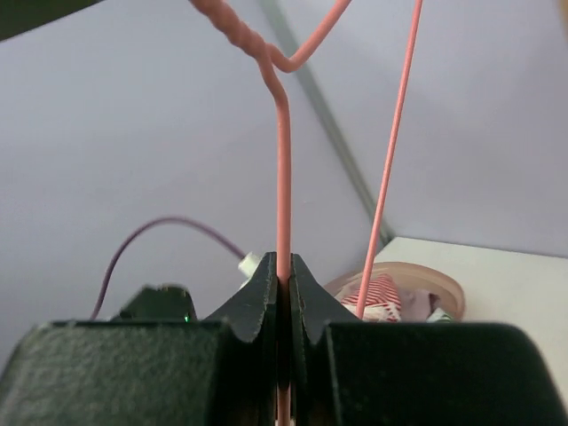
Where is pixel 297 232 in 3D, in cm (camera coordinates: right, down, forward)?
(2.9, 4.4, 100.4)

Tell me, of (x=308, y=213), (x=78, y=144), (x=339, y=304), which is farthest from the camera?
(x=308, y=213)

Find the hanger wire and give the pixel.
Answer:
(282,160)

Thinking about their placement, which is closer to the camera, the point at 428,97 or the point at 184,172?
the point at 428,97

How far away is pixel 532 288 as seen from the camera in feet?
2.29

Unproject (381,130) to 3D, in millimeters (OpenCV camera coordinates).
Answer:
(243, -225, 899)

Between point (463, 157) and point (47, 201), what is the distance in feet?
2.91

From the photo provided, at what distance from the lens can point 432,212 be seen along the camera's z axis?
37.08 inches

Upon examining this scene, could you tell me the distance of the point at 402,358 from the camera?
0.03m

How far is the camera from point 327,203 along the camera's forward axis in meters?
1.05

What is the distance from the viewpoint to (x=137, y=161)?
2.567 feet

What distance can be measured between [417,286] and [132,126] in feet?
2.38

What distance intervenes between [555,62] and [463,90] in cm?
15.4

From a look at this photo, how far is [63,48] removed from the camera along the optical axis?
27.57 inches

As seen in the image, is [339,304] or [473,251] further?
[473,251]

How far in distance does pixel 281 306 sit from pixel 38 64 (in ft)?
2.70

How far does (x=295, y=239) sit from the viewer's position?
100.4 cm

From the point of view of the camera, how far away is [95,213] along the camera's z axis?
748mm
